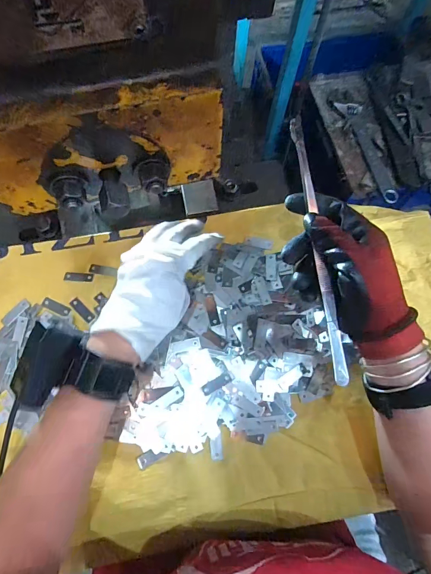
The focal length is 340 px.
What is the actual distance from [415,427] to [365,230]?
0.574ft

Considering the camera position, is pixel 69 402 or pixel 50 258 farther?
pixel 50 258

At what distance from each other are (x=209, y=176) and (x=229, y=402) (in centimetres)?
23.3

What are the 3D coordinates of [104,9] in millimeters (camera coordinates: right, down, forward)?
(-50, -126, 155)

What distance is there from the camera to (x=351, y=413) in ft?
1.184

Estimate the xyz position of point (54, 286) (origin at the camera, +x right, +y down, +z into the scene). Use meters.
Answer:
(-0.191, -0.001, 0.406)

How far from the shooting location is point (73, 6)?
151 mm

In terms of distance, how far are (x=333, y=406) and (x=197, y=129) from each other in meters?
0.304

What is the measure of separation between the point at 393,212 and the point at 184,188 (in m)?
0.265

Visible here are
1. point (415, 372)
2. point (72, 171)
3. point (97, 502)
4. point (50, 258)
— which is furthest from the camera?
point (50, 258)

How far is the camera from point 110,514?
12.98 inches

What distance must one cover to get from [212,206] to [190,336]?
0.165 metres

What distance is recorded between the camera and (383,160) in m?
0.725

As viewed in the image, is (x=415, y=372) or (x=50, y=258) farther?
(x=50, y=258)

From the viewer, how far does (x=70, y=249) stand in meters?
0.413

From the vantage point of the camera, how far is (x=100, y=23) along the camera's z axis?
6.32 inches

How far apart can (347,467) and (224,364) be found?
0.534 feet

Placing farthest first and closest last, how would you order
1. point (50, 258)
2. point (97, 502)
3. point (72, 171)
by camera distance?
1. point (50, 258)
2. point (97, 502)
3. point (72, 171)

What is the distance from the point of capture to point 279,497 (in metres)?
0.336

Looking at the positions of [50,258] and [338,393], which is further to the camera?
[50,258]

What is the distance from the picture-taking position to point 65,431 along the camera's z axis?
0.944 feet

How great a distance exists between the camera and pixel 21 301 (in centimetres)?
39.7

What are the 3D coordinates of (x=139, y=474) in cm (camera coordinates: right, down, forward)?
(-7.7, 18.9, 34.5)
